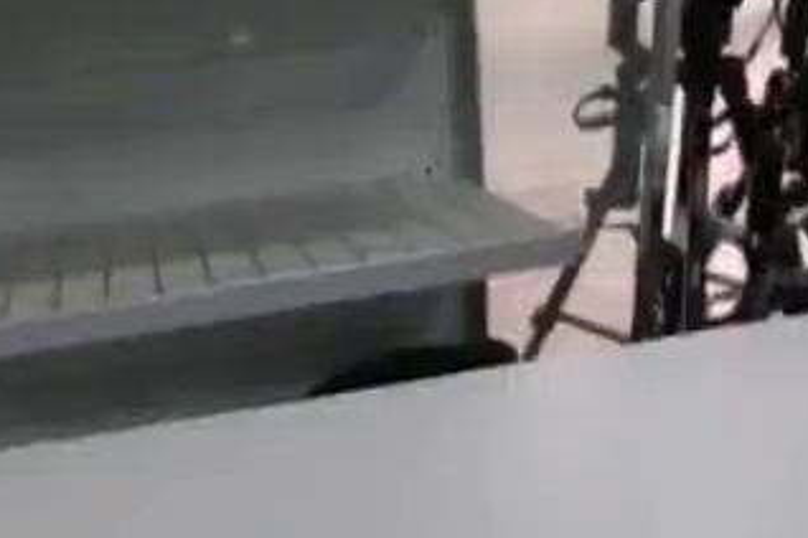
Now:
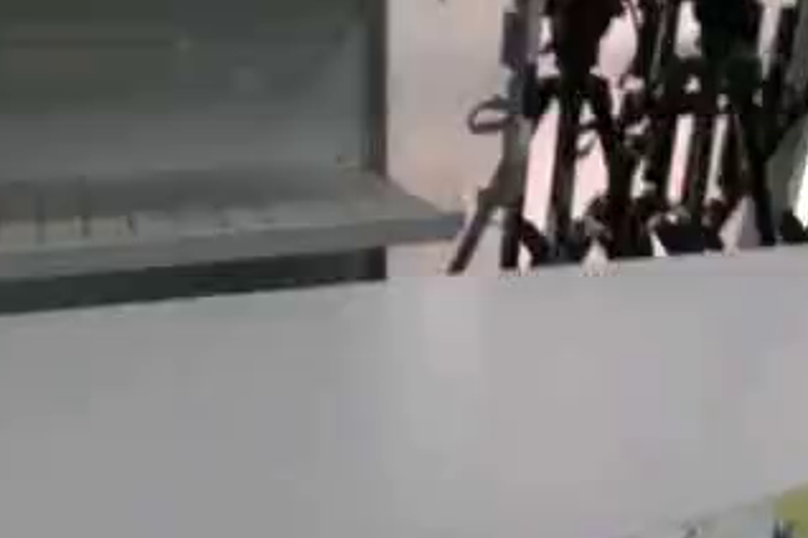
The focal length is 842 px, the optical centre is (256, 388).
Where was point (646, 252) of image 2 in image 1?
[790, 256]
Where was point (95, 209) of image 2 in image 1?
[167, 253]
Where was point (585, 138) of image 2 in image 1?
[720, 132]
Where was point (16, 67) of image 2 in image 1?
[73, 100]
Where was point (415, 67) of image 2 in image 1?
[509, 60]
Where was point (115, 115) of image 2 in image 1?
[181, 143]
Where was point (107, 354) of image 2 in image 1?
[199, 499]
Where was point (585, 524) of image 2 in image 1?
out of view
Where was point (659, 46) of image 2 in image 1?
out of view
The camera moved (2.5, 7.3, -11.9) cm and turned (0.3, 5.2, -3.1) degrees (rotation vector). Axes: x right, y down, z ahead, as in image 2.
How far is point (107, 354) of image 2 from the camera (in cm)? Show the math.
In image 1: (199, 499)
Lens distortion: small
Without the rotation = (199, 499) rotated by (-0.3, -5.2, 3.1) degrees = (115, 499)
Shift in y = 499 - 354 = 145 px
Pixels from centre = 499 - 388 = 111 px
Depth = (focal length × move down - pixels from centre × move ahead) / shift = (842 × 7.3 - 111 × (-11.9)) / 145 = (6146.6 - (-1320.9)) / 145 = 7467.5 / 145 = 51.5 cm
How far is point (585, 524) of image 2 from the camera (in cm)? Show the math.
In image 1: out of view, so can't triangulate
Depth ≈ 33.1 cm
